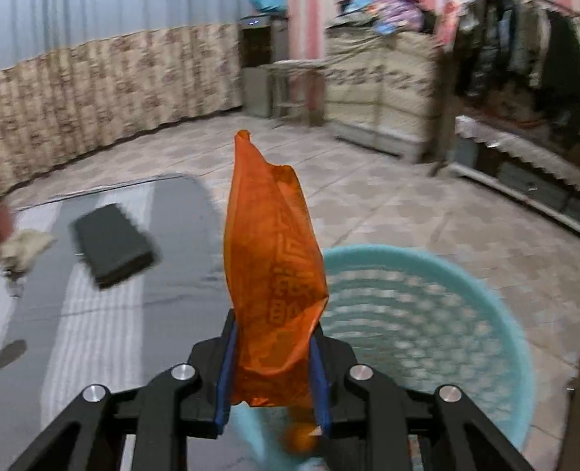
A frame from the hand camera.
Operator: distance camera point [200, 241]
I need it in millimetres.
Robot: About 333 mm
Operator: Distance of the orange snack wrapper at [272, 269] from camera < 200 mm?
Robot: Yep
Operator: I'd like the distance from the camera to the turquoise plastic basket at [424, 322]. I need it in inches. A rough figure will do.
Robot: About 12 in
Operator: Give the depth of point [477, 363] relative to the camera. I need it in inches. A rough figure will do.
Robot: About 9 in
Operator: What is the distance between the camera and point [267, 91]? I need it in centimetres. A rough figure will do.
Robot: About 250 cm
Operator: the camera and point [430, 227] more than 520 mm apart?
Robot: Yep
